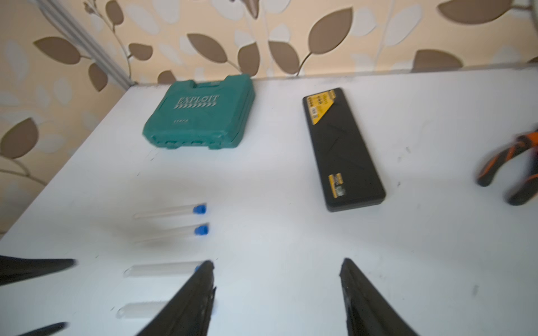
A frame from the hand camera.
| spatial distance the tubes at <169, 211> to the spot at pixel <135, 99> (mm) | 483 |
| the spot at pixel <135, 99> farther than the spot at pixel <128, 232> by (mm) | 273 |
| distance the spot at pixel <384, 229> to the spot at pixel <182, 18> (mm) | 587 |
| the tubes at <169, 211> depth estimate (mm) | 383 |
